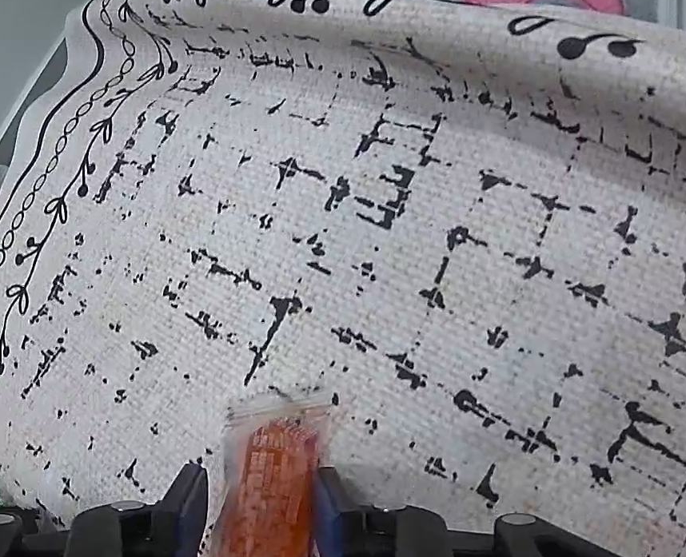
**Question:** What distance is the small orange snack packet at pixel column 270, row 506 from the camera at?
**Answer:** 0.130 meters

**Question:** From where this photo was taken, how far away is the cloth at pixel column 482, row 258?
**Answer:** 0.161 meters

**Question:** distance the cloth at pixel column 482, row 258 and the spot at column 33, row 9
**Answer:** 1.244 meters

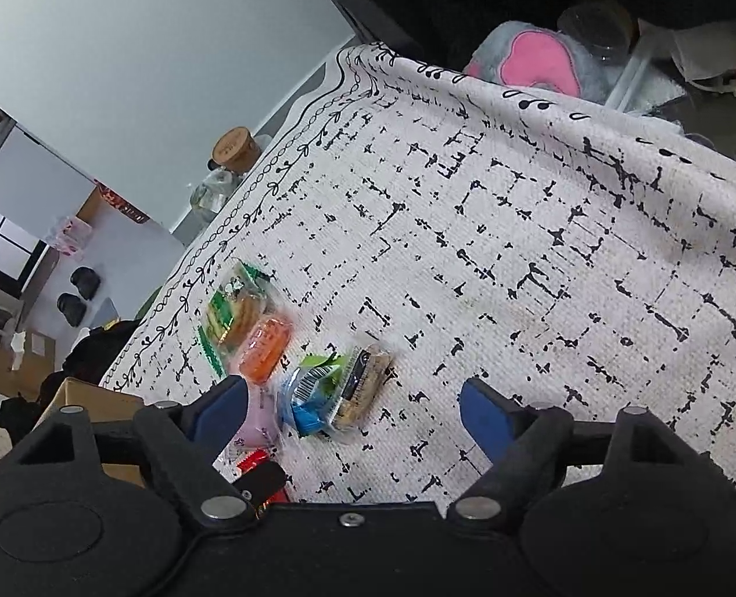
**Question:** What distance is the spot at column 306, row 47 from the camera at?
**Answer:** 1.210 meters

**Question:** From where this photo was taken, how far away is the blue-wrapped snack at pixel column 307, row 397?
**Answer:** 0.243 meters

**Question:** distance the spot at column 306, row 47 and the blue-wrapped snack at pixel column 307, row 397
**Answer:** 1.302 meters

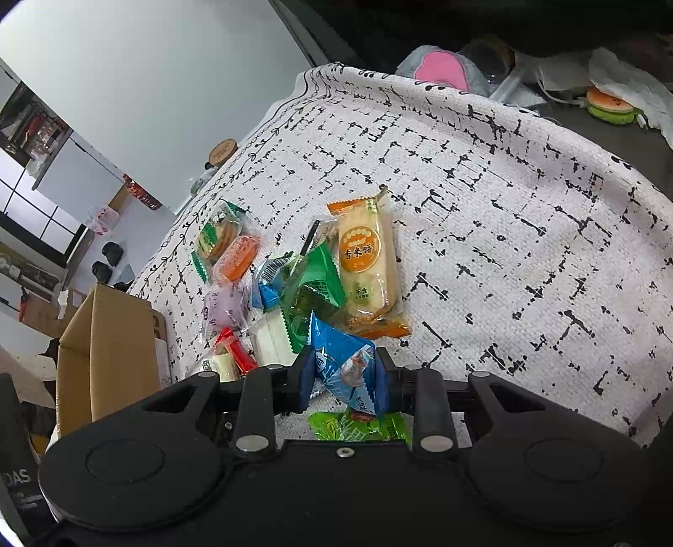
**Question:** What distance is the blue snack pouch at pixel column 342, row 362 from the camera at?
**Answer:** 0.129 meters

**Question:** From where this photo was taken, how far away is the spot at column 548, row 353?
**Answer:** 0.143 meters

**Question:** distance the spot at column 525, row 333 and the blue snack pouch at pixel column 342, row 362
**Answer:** 0.105 meters

